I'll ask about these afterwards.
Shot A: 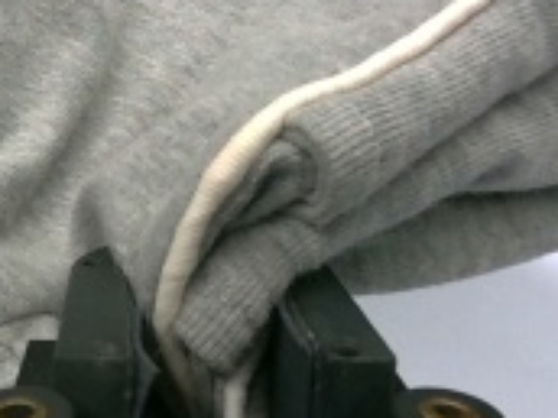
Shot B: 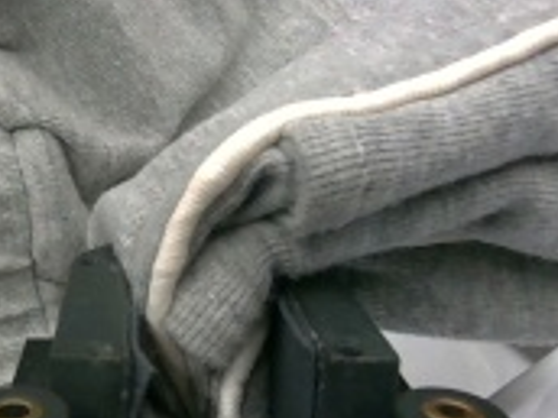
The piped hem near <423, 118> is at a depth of 7.2 cm.
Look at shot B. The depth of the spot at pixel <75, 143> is 9.9 cm.
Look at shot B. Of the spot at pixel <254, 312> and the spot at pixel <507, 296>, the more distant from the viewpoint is the spot at pixel <507, 296>.
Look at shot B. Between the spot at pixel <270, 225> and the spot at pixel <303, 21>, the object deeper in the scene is the spot at pixel <303, 21>.
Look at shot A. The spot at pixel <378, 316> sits 25.3 cm from the camera.
